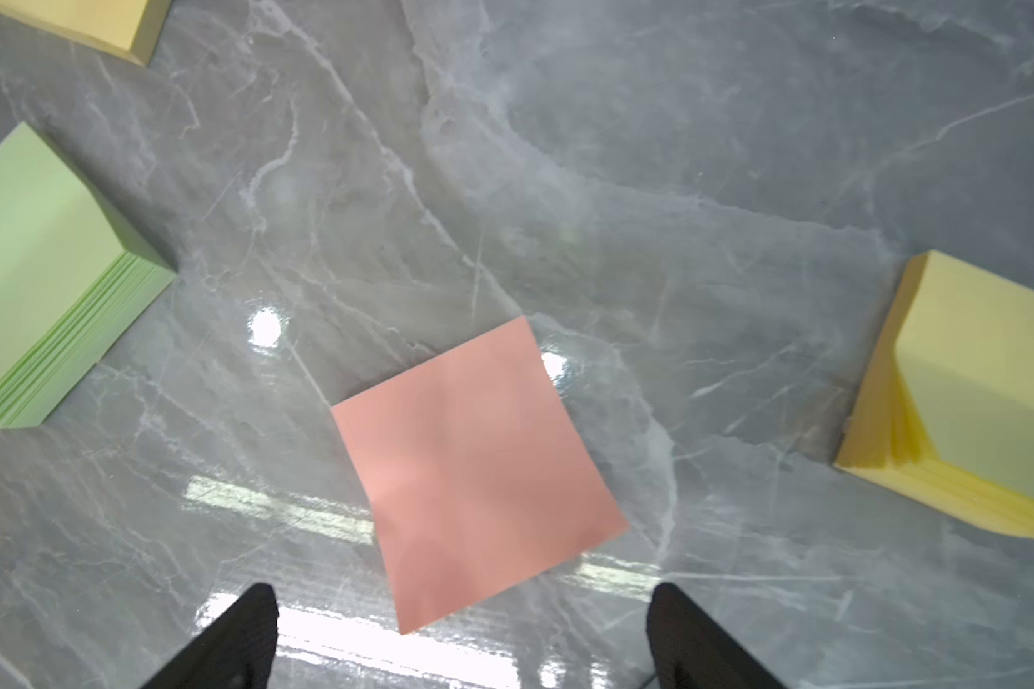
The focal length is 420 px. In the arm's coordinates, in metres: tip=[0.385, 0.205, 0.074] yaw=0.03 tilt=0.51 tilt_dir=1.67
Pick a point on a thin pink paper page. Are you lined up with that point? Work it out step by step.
Thin pink paper page: pixel (490, 498)
Where the gripper would land: (472, 525)
Gap right in the picture ≈ 0.006 m
Gap up in the picture ≈ 0.009 m
Picture right, in the arm's axes = (cos(yaw), sin(yaw)) = (cos(0.03), sin(0.03)) = (1.000, 0.030)
Picture up, in the arm's axes = (-sin(yaw), cos(yaw)) = (-0.030, 1.000)
Move = gap right × picture right + gap up × picture up = 0.006 × (1.000, 0.030) + 0.009 × (-0.030, 1.000) = (0.006, 0.009) m
New position = tip + move = (0.385, 0.205) + (0.006, 0.009) = (0.391, 0.214) m
Distance to move = √(0.006² + 0.009²) = 0.011 m
Lined up (within 0.02 m)? 0.011 < 0.02, so yes
